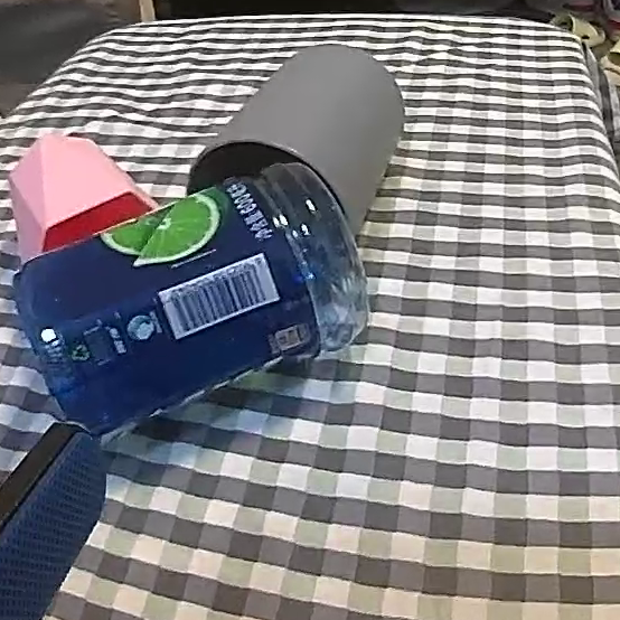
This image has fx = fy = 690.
Picture a shutter sliding up over the image from the bottom. Which gets covered first: the blue cup at 195,294 or the pink cup at 72,194? The blue cup.
After a 180-degree roll of the camera about its lens axis, is the grey cup at 323,132 pictured to the left or right of the pink cup at 72,194? Left.
If the blue cup at 195,294 is handed over to where the grey cup at 323,132 sits, which way does it travel in the image, right or left? Right.
Where should a highlight box go to cover the blue cup at 195,294, right or left? Left.
